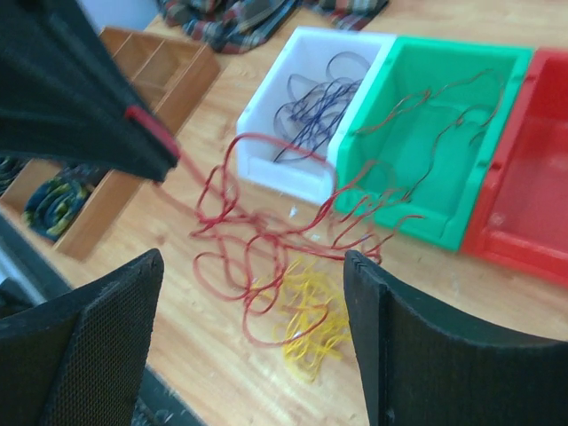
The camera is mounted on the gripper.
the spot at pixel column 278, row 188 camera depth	16.2 in
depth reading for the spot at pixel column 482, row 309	13.0 in
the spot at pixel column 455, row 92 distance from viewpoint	15.8 in
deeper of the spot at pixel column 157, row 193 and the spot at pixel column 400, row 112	The spot at pixel column 157, row 193
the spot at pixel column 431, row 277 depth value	13.9 in
